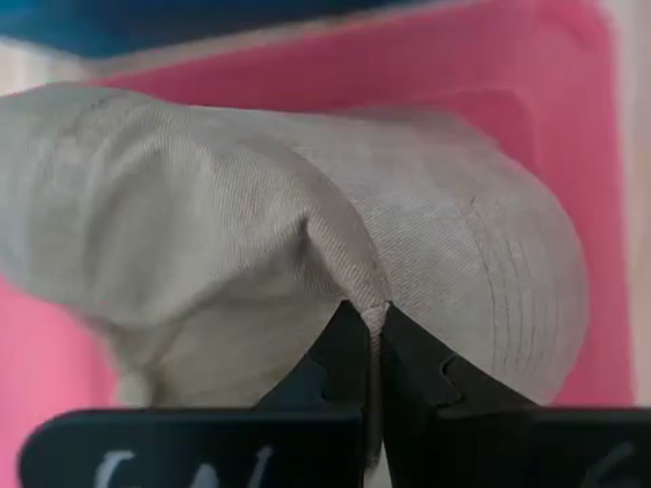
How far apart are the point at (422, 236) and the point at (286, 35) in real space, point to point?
0.136 m.

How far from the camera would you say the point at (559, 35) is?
0.174 m.

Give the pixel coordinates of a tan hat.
(297, 232)

